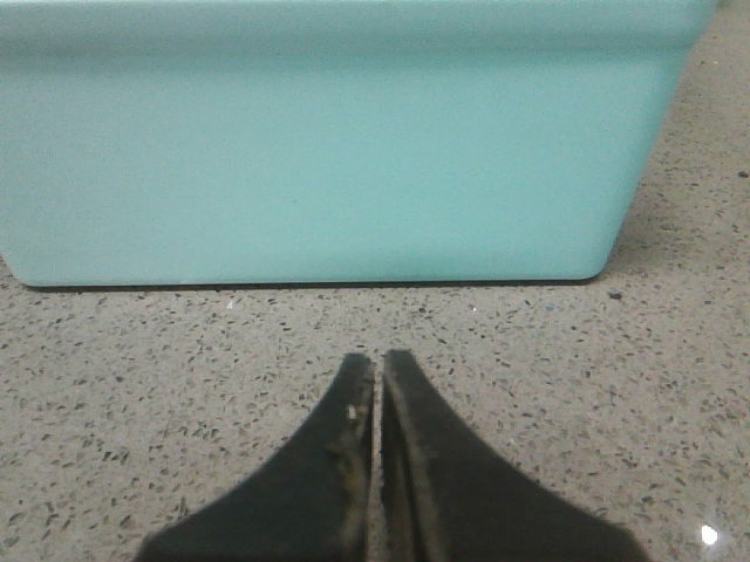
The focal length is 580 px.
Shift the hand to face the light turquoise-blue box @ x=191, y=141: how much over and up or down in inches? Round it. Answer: left by 2 inches and up by 2 inches
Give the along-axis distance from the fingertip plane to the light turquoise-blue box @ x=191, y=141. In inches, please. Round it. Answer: 3 inches
